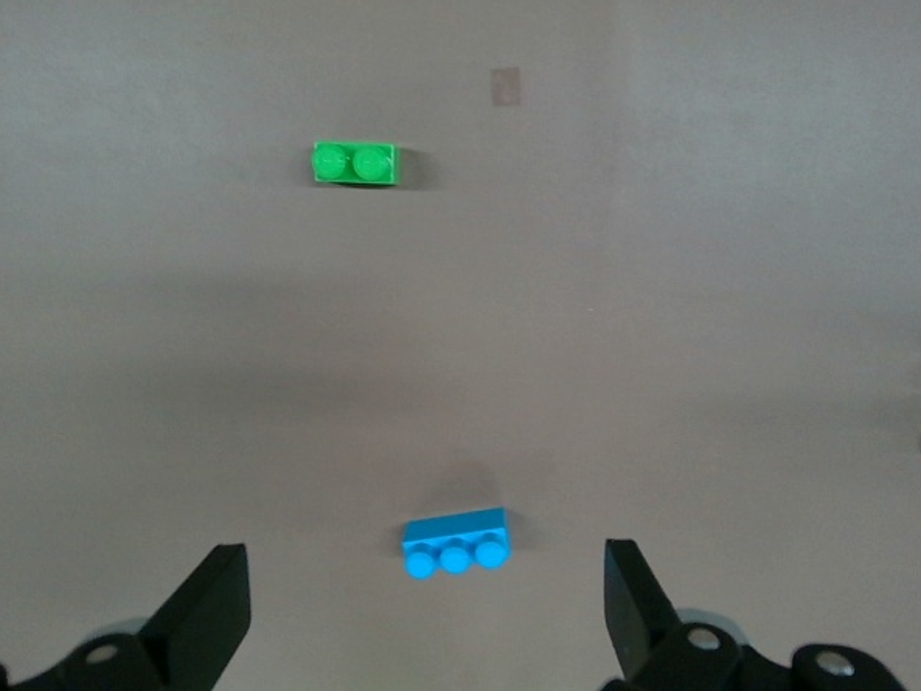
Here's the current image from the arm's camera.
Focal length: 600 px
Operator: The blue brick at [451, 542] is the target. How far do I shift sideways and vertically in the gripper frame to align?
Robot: 0.5 centimetres to the left, 16.8 centimetres down
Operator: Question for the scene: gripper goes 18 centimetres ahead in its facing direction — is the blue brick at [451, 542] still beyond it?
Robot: yes
